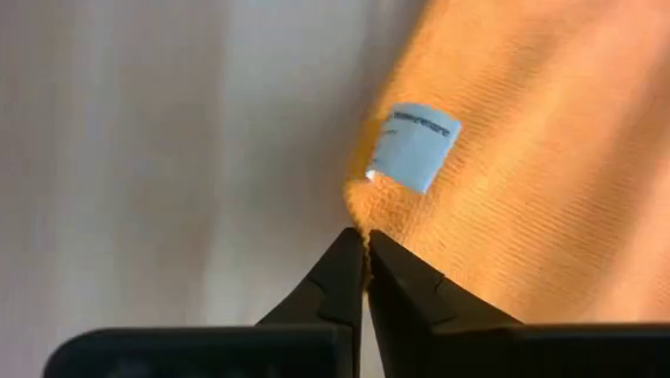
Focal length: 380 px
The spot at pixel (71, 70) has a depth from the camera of 121 mm.
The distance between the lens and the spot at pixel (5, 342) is 125 mm.
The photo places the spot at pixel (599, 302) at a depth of 142 mm.
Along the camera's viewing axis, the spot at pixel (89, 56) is 121 mm out.
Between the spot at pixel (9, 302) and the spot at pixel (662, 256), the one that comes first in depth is the spot at pixel (9, 302).
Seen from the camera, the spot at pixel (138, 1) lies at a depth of 122 mm.
